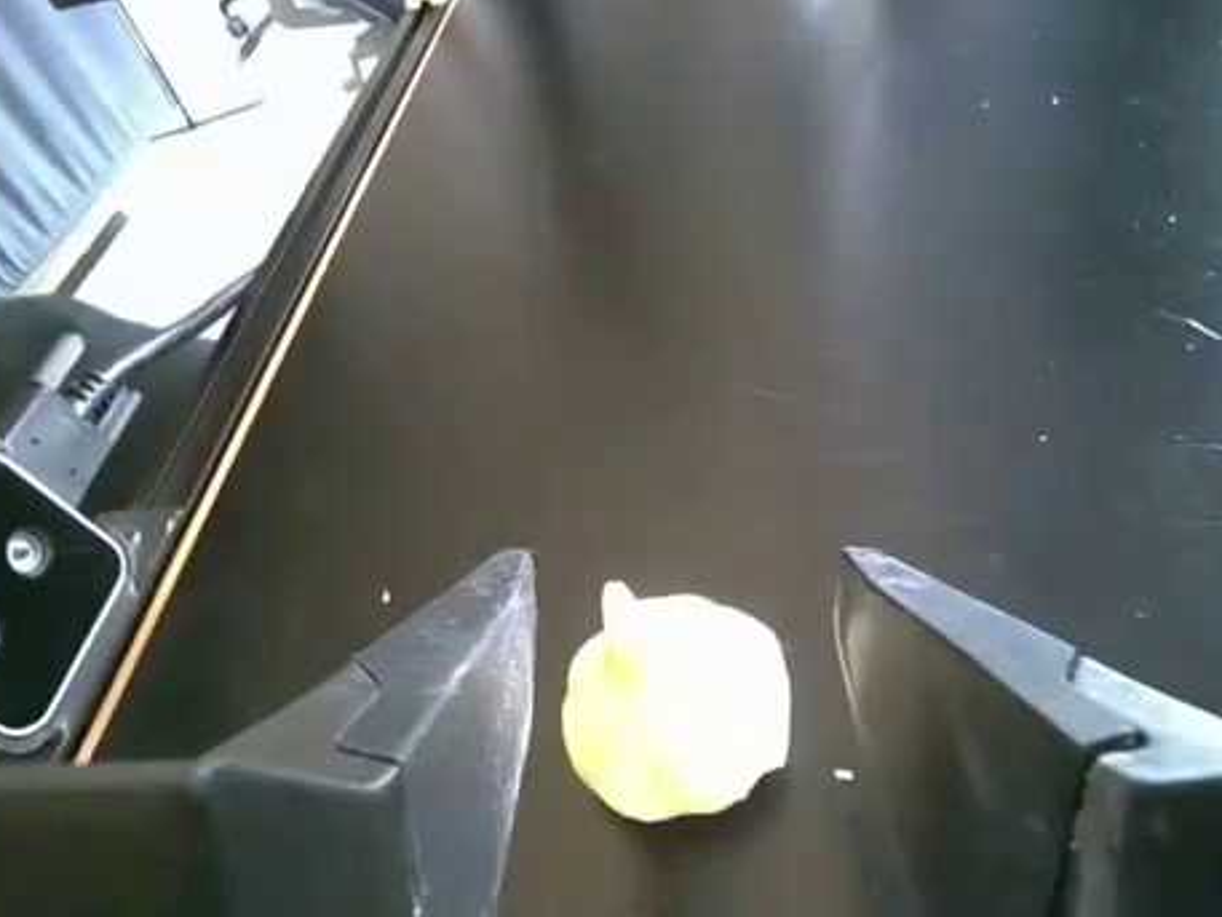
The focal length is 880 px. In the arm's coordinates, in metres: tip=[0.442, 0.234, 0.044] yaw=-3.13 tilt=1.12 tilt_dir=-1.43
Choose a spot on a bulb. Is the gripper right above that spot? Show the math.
Bulb: pixel (675, 699)
Going straight down, the gripper lands at: (752, 720)
Error right in the image ≈ -0.011 m
Error up in the image ≈ 0.003 m
Image right, in the arm's axes = (cos(yaw), sin(yaw)) = (cos(-3.13), sin(-3.13)) = (-1.000, -0.012)
Image up, in the arm's axes = (-sin(yaw), cos(yaw)) = (0.012, -1.000)
Move = error right × image right + error up × image up = -0.011 × (-1.000, -0.012) + 0.003 × (0.012, -1.000) = (0.011, -0.003) m
Goal = tip + move = (0.442, 0.234) + (0.011, -0.003) = (0.453, 0.231) m
Distance to move = √(0.011² + (-0.003)²) = 0.011 m
Lined up (within 0.02 m)? 0.011 < 0.02, so yes
